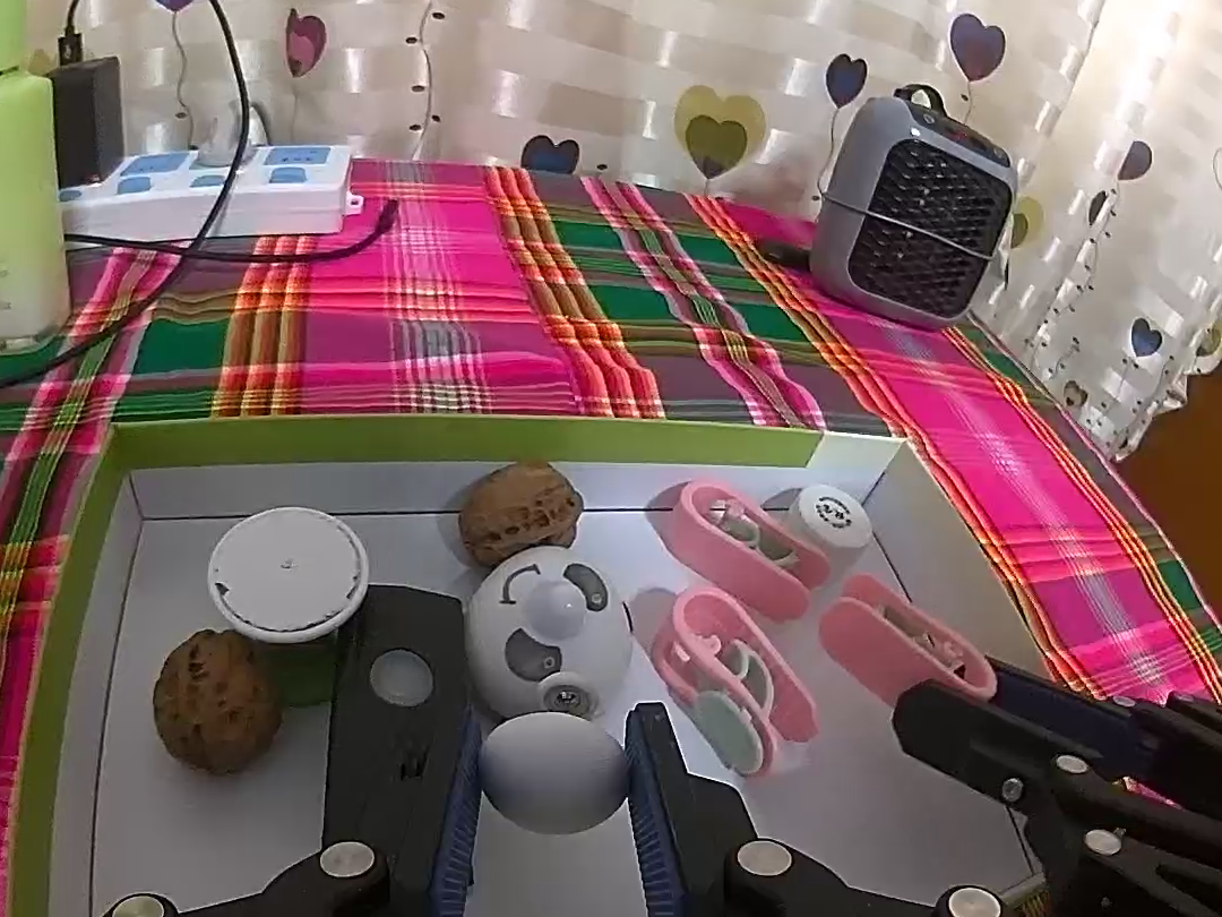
Listing them left to right as the camera sees them, which should I name first, the clip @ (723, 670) or the green bottle @ (7, 267)?
(A) the clip (B) the green bottle
(B) the green bottle
If you cut the photo vertically between the clip and the green bottle @ (7, 267), would the green bottle @ (7, 267) be on the right-hand piece?
(A) yes (B) no
(B) no
